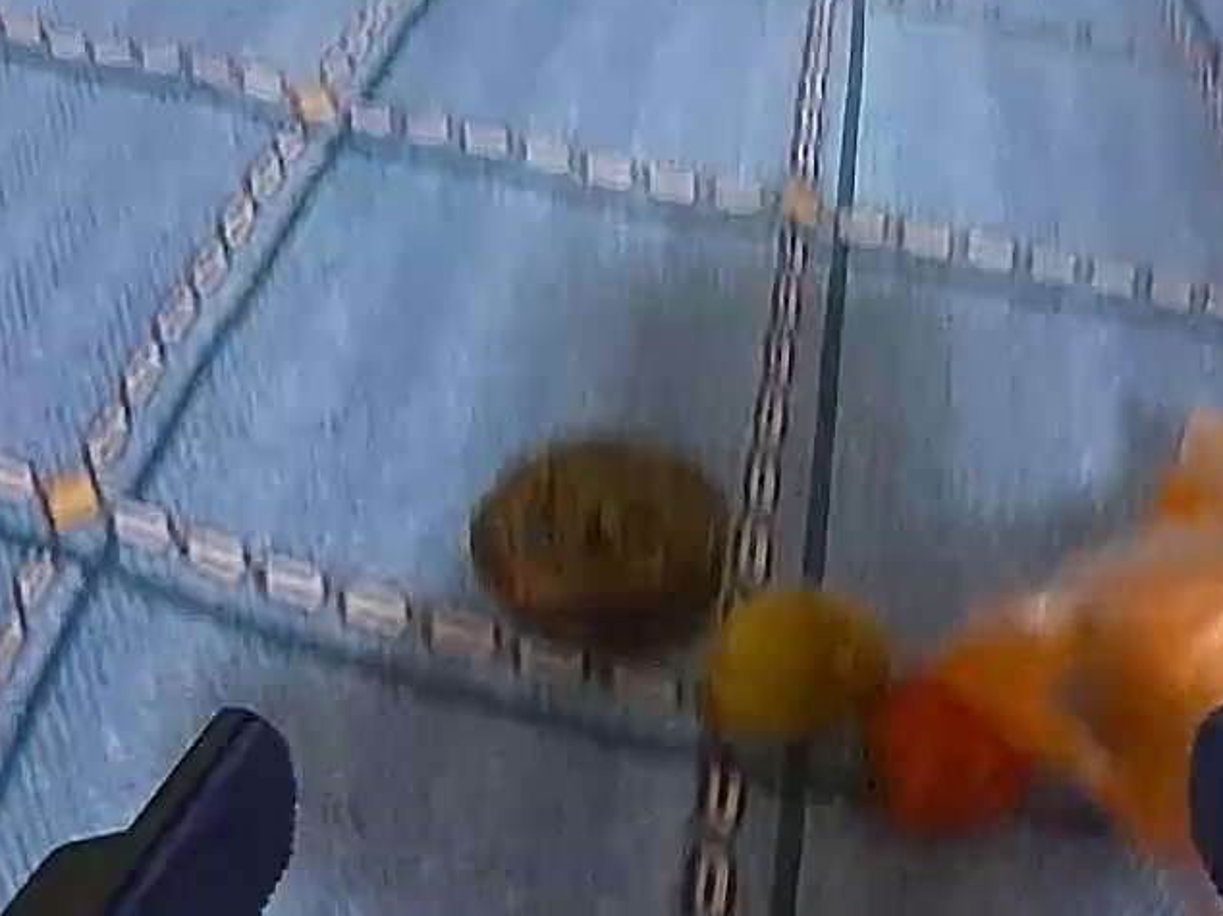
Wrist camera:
### Exchanging the brown kiwi near (604, 540) with the green fruit near (797, 666), does the green fruit near (797, 666) travel toward the image's left or right side?
left

### In image pixel coordinates, with x growing rightward, does the brown kiwi near (604, 540) have a larger x value than the green fruit near (797, 666)?
no

